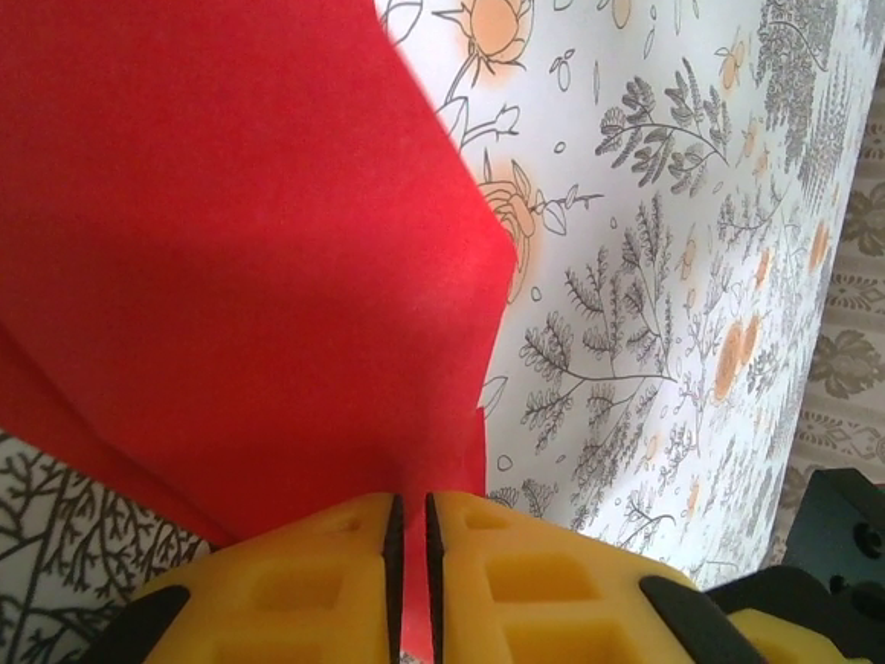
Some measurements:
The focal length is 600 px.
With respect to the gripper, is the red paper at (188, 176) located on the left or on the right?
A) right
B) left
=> B
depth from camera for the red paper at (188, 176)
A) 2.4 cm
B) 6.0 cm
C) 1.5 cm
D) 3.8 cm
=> B
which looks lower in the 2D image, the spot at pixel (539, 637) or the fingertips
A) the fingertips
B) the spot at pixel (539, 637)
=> B
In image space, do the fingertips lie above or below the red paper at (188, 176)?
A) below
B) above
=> A
